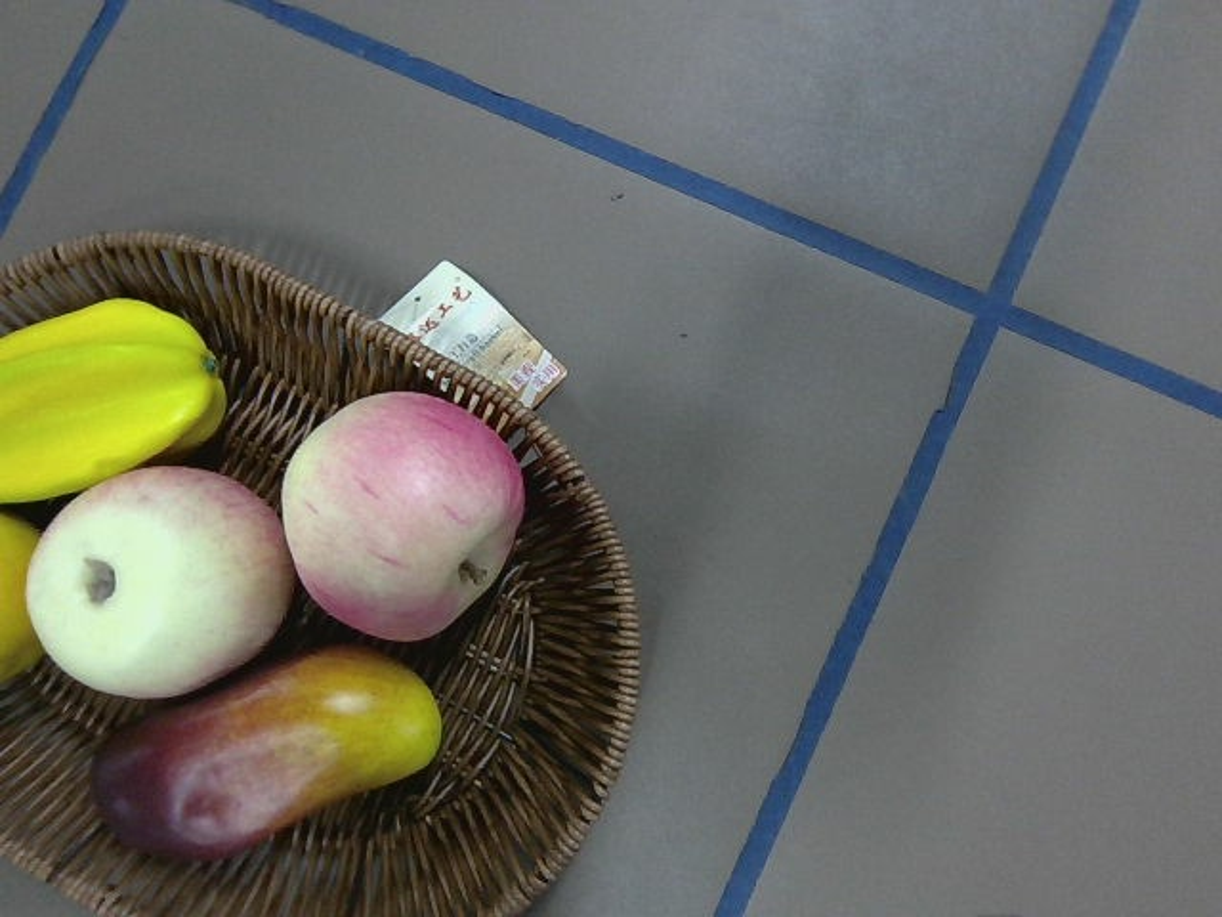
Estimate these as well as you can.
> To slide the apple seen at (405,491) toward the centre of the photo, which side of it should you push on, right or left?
left
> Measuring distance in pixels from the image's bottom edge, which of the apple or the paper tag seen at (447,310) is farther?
the paper tag
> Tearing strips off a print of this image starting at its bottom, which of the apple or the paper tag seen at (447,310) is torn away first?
the apple
